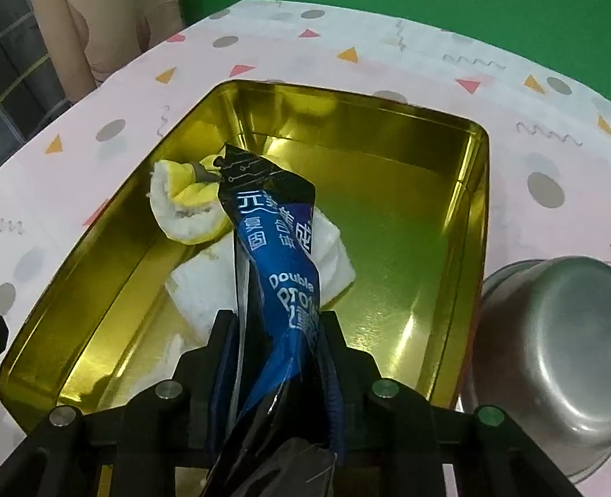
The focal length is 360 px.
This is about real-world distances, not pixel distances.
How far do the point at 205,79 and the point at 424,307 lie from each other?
292 millimetres

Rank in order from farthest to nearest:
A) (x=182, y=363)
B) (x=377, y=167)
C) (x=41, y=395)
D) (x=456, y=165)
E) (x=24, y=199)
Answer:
1. (x=24, y=199)
2. (x=377, y=167)
3. (x=456, y=165)
4. (x=41, y=395)
5. (x=182, y=363)

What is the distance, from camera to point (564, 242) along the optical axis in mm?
186

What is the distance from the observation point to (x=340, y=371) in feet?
0.287

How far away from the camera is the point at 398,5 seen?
367 millimetres

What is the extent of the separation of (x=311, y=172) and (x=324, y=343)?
0.502ft

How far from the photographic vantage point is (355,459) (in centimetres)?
6.8

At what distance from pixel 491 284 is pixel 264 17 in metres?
0.425

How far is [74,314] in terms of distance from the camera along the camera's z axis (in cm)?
15.7

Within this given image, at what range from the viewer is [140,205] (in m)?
0.184

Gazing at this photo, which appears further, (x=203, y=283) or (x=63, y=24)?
(x=63, y=24)

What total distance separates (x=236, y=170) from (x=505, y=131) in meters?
0.224

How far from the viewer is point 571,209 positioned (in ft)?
0.652

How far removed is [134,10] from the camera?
407 mm

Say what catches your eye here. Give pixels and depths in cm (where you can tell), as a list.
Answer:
- tin [475,207]
- blue sachet [278,265]: 10.9 cm

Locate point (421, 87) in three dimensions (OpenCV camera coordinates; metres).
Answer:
(0.106, -0.141, 0.283)

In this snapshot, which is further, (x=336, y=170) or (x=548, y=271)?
(x=336, y=170)

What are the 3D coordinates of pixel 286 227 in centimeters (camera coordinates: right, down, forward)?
(-0.7, -0.7, 12.3)
